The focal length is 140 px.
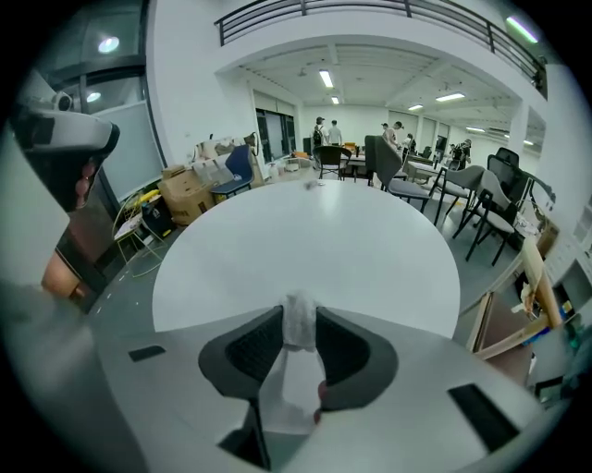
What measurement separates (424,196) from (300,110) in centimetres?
642.3

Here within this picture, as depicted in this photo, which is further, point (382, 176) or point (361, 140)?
point (361, 140)

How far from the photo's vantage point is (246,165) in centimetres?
142.3

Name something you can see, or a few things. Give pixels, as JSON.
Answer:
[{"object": "white crumpled tissue", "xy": [301, 335]}]

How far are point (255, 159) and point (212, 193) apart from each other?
1307 millimetres

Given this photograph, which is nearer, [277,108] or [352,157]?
[352,157]

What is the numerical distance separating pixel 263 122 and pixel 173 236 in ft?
13.558

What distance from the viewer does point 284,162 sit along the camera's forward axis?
15.391 ft

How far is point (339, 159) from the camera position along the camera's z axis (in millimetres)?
1637

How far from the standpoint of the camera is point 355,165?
7.200 ft

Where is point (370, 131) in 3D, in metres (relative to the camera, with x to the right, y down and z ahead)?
(3.032, -4.394, 4.706)

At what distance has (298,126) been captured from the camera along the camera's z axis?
16.928 ft

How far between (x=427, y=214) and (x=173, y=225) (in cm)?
352.7

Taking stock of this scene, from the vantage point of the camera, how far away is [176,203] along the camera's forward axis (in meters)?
1.334

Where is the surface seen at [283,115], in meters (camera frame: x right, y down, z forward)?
(-0.577, -4.730, 4.458)

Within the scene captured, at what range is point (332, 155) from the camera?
5.325ft

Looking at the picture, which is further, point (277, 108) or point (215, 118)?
point (277, 108)

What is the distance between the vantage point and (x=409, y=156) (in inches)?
123.34
